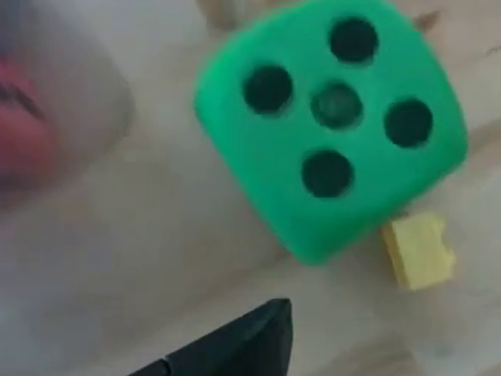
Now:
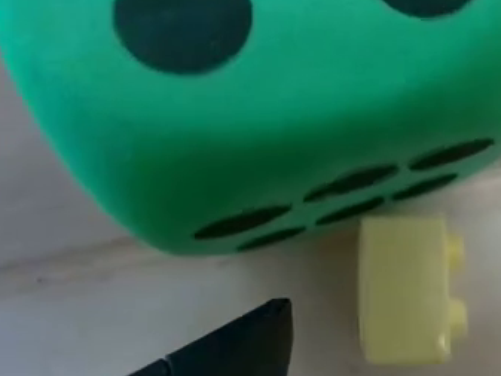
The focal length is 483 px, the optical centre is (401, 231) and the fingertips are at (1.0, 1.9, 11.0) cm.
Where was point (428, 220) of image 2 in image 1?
[424, 214]
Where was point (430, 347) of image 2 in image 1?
[442, 277]
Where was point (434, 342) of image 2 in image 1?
[444, 274]
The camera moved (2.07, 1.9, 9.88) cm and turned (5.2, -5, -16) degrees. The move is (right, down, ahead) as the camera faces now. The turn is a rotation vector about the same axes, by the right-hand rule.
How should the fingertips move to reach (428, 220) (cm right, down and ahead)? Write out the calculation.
Match in image 1: (424, 214)
Lens distortion: small
With the camera's turn undone = (424, 214) rotated by (-5.2, 5, 16) degrees = (464, 270)
Disparity in y = 270 − 220 = 50 px
Pixels from centre = 270 − 231 = 39 px
Depth = (focal length × move down − pixels from centre × move ahead) ÷ disparity = (483 × 1.9 − 39 × 9.88) ÷ 50 = (917.7 − 385.32) ÷ 50 = 532.38 ÷ 50 = 10.6 cm
Right of the camera = (x − centre x) × depth ÷ focal length = (428 − 401) × 10.6 ÷ 483 = 0.6 cm
Down from the camera = (y − centre y) × depth ÷ focal length = (220 − 231) × 10.6 ÷ 483 = -0.2 cm
From the fingertips = (right, down, depth) − fingertips = (0.6, -0.2, 10.6) − (1.0, 1.9, 11.0) = (-0.4, -2.1, -0.4) cm
Between the fingers? no
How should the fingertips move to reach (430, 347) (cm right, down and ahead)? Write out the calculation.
Match in image 1: (442, 277)
Lens distortion: small
With the camera's turn undone = (442, 277) rotated by (-5.2, 5, 16) degrees = (464, 338)
Disparity in x = 464 − 430 = 34 px
Pixels from centre = 464 − 401 = 63 px
Depth = (focal length × move right − pixels from centre × move ahead) ÷ disparity = (483 × 2.07 − 63 × 9.88) ÷ 34 = (999.81 − 622.44) ÷ 34 = 377.37 ÷ 34 = 11.1 cm
Right of the camera = (x − centre x) × depth ÷ focal length = (430 − 401) × 11.1 ÷ 483 = 0.7 cm
Down from the camera = (y − centre y) × depth ÷ focal length = (347 − 231) × 11.1 ÷ 483 = 2.7 cm
From the fingertips = (right, down, depth) − fingertips = (0.7, 2.7, 11.1) − (1.0, 1.9, 11.0) = (-0.3, 0.8, 0.1) cm
Between the fingers? yes
